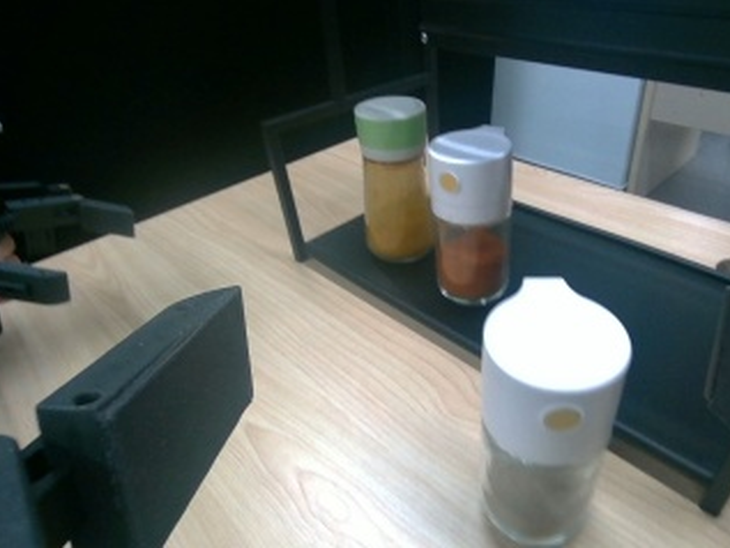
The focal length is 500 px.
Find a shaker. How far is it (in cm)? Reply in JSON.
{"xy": [551, 411], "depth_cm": 19.3}
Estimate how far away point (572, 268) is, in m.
0.458
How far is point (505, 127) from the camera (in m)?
2.004
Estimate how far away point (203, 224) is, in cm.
58.9
